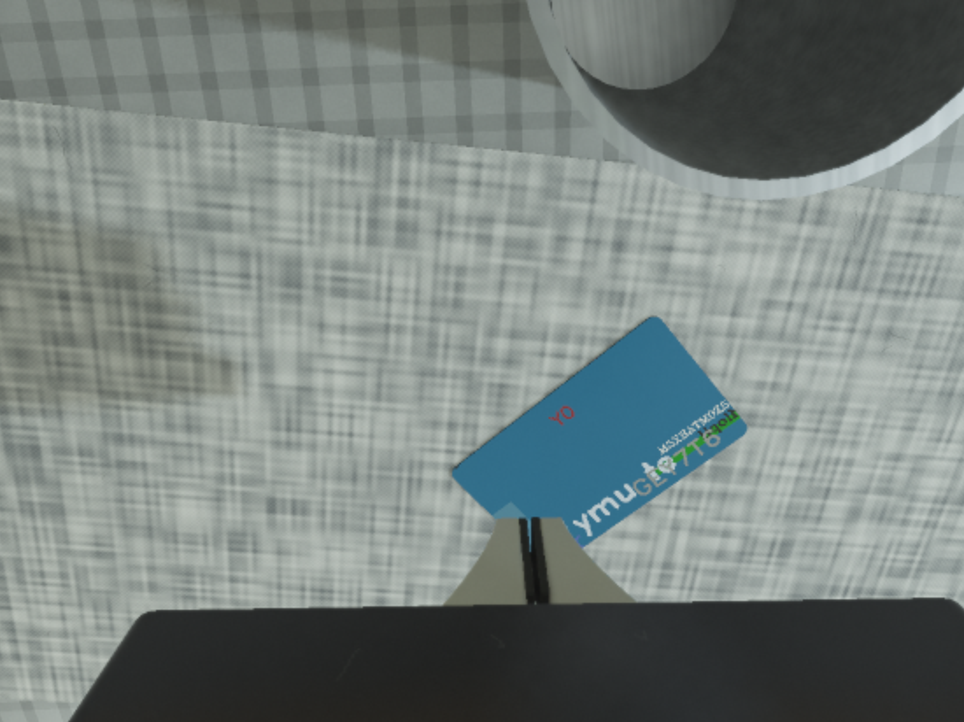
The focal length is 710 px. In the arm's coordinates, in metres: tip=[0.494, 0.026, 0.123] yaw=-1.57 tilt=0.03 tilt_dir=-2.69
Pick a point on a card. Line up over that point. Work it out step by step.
Card: pixel (605, 438)
Going straight down, the gripper lands at: (513, 418)
Gap right in the picture: about 0.030 m
Gap up in the picture: about -0.007 m
Picture right, in the arm's axes = (cos(yaw), sin(yaw)) = (cos(-1.57), sin(-1.57)) = (0.001, -1.000)
Picture up, in the arm's axes = (-sin(yaw), cos(yaw)) = (1.000, 0.001)
Move = gap right * picture right + gap up * picture up = 0.030 * (0.001, -1.000) + (-0.007) * (1.000, 0.001) = (-0.007, -0.030) m
New position = tip + move = (0.494, 0.026) + (-0.007, -0.030) = (0.487, -0.004) m
Length of the move = sqrt((-0.007)^2 + (-0.030)^2) = 0.031 m
Lined up before the move (within 0.02 m)? 0.031 >= 0.02, so no
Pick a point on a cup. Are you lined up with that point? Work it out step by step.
Cup: pixel (779, 48)
Going straight down, the gripper lands at: (513, 418)
Gap right in the picture: about 0.056 m
Gap up in the picture: about 0.110 m
Picture right, in the arm's axes = (cos(yaw), sin(yaw)) = (cos(-1.57), sin(-1.57)) = (0.001, -1.000)
Picture up, in the arm's axes = (-sin(yaw), cos(yaw)) = (1.000, 0.001)
Move = gap right * picture right + gap up * picture up = 0.056 * (0.001, -1.000) + 0.110 * (1.000, 0.001) = (0.110, -0.056) m
New position = tip + move = (0.494, 0.026) + (0.110, -0.056) = (0.604, -0.030) m
Length of the move = sqrt(0.110^2 + (-0.056)^2) = 0.123 m
Lined up (within 0.02 m)? 0.123 >= 0.02, so no
